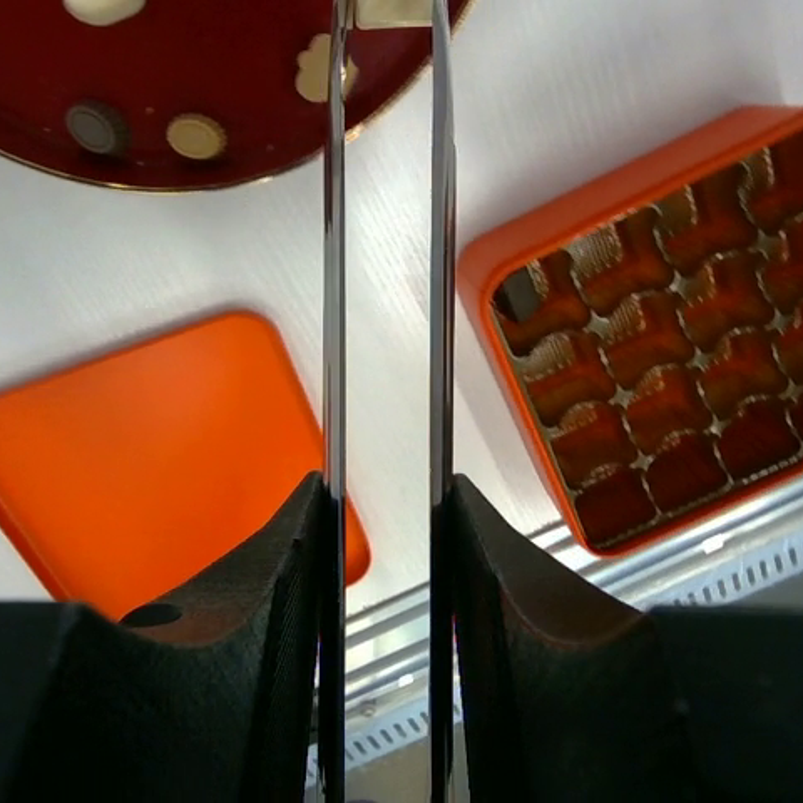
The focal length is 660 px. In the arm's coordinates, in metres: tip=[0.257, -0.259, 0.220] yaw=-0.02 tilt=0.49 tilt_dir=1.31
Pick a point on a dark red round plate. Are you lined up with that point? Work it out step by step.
Dark red round plate: at (0, 67)
Going straight down, the gripper lands at: (340, 283)
Error right in the picture ~ -0.142 m
Error up in the picture ~ 0.099 m
Picture right, in the arm's axes = (cos(yaw), sin(yaw)) = (cos(-0.02), sin(-0.02)) = (1.000, -0.020)
Picture up, in the arm's axes = (-sin(yaw), cos(yaw)) = (0.020, 1.000)
Move = error right * picture right + error up * picture up = -0.142 * (1.000, -0.020) + 0.099 * (0.020, 1.000) = (-0.140, 0.102) m
Goal = tip + move = (0.257, -0.259) + (-0.140, 0.102) = (0.117, -0.157) m
Distance to move = sqrt((-0.140)**2 + 0.102**2) = 0.173 m
Lined up (within 0.02 m)? 0.173 >= 0.02, so no
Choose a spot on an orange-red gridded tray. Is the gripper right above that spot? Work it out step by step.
Orange-red gridded tray: at (680, 317)
Going straight down, the gripper lands at: (340, 283)
Error right in the picture ~ 0.165 m
Error up in the picture ~ -0.011 m
Picture right, in the arm's axes = (cos(yaw), sin(yaw)) = (cos(-0.02), sin(-0.02)) = (1.000, -0.020)
Picture up, in the arm's axes = (-sin(yaw), cos(yaw)) = (0.020, 1.000)
Move = error right * picture right + error up * picture up = 0.165 * (1.000, -0.020) + (-0.011) * (0.020, 1.000) = (0.165, -0.014) m
Goal = tip + move = (0.257, -0.259) + (0.165, -0.014) = (0.422, -0.273) m
Distance to move = sqrt(0.165**2 + (-0.014)**2) = 0.166 m
Lined up (within 0.02 m)? 0.166 >= 0.02, so no
